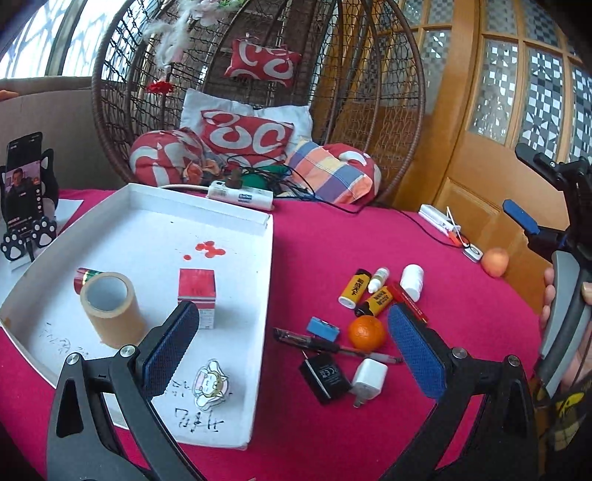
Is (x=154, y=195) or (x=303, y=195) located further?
(x=303, y=195)

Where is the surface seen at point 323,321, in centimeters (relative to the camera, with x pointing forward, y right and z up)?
(23.0, 3.2, -8.3)

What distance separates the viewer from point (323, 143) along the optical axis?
0.930m

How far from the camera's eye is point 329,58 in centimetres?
83.4

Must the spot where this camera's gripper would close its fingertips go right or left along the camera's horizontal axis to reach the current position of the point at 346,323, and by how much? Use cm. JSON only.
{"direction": "right", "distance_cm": 6.3}

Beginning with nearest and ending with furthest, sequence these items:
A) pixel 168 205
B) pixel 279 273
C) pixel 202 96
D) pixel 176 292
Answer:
pixel 176 292
pixel 279 273
pixel 168 205
pixel 202 96

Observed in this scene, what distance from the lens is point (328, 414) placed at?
0.499 ft

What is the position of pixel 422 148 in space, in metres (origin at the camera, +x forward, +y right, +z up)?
(0.702, 0.485, 0.350)

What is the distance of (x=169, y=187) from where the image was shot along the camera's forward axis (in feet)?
1.321

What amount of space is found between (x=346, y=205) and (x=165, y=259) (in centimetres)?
45.3

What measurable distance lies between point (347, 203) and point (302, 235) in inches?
9.73

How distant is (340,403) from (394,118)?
87.0 centimetres

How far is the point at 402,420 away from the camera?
15.0cm

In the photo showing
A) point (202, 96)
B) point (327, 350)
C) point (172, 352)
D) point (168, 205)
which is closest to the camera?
point (172, 352)

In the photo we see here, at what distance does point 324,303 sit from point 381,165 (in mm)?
631

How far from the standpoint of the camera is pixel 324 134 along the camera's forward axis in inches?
36.53

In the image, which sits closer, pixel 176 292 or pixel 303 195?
pixel 176 292

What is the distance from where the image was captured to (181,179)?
17.12 inches

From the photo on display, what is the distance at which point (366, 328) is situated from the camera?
0.697 ft

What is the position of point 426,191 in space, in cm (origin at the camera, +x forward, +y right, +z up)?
(71.9, 48.7, 18.8)

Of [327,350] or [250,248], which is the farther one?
[250,248]

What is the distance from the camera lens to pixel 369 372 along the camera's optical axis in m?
0.171

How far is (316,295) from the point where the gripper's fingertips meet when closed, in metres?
0.155

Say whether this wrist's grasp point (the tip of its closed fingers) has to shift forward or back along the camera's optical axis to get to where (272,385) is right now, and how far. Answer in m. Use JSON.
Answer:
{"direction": "forward", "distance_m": 0.036}

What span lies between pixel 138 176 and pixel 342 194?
0.498m

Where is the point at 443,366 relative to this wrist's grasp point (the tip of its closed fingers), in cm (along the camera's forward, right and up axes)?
(-7.3, 5.3, -0.8)

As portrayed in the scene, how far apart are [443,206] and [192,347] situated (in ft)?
2.737
